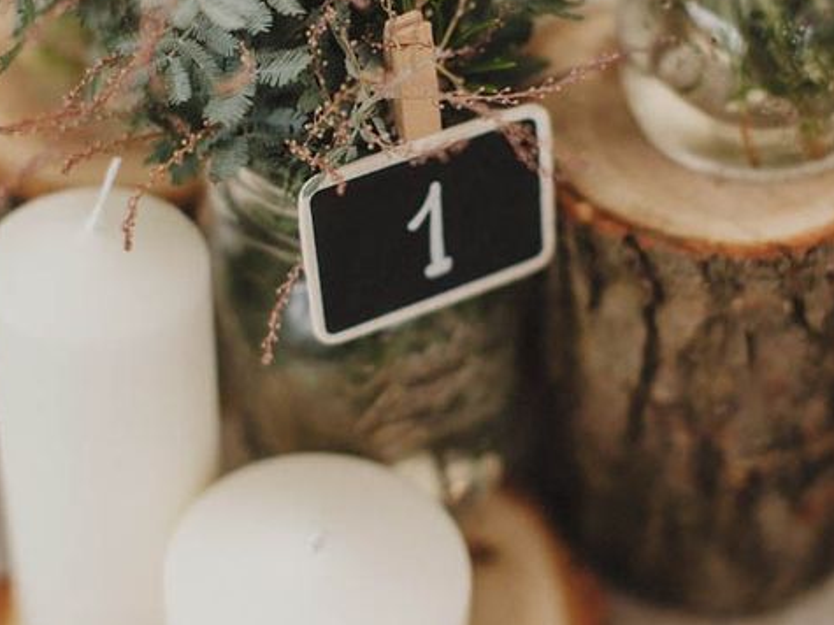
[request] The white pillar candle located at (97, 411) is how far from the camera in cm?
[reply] 65.2
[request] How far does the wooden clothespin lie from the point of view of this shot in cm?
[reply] 60.1
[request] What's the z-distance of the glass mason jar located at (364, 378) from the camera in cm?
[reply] 69.8
